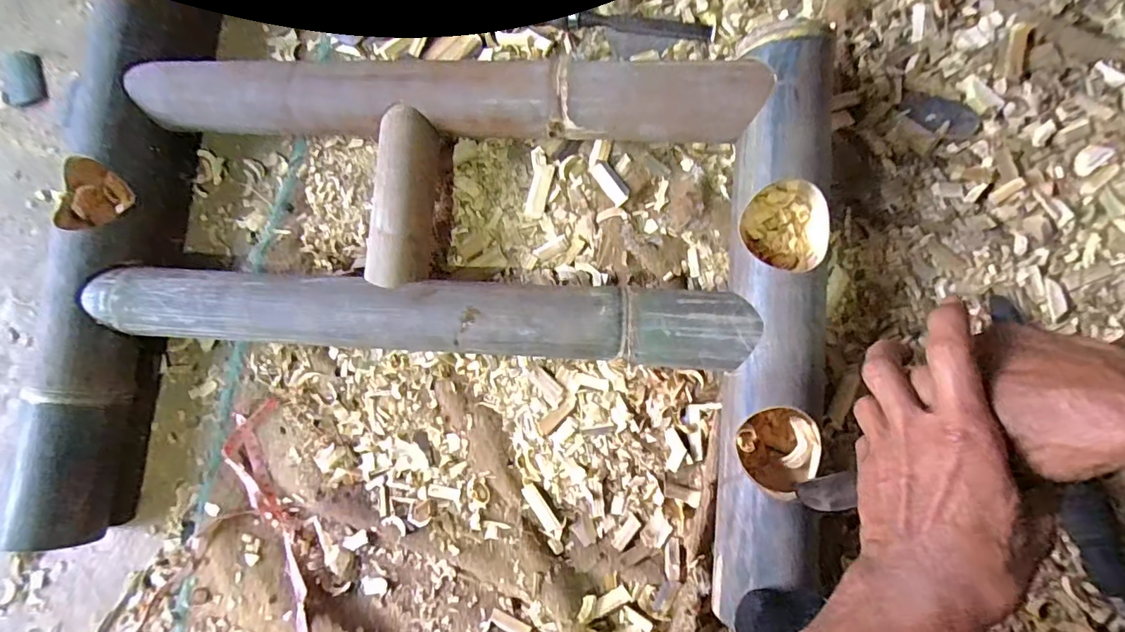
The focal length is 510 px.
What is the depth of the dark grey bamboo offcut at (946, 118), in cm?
48.0
